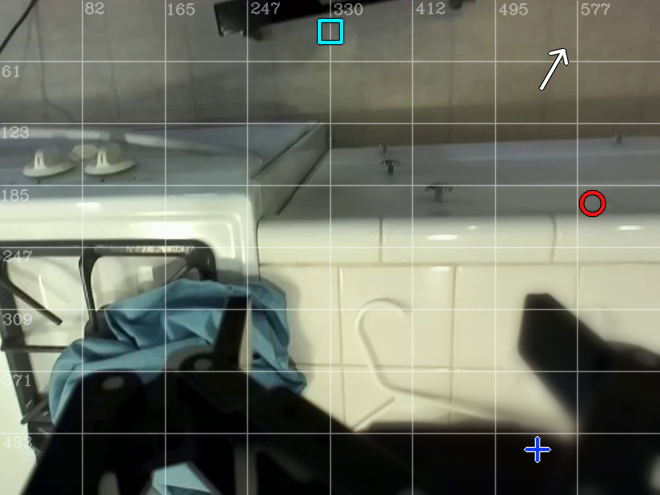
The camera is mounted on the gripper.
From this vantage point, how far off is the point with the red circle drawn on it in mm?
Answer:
523 millimetres
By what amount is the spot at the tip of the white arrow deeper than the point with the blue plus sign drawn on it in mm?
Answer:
1113 millimetres
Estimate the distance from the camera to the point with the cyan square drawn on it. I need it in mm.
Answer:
1231 millimetres
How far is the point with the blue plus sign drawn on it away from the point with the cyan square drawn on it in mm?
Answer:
1269 millimetres
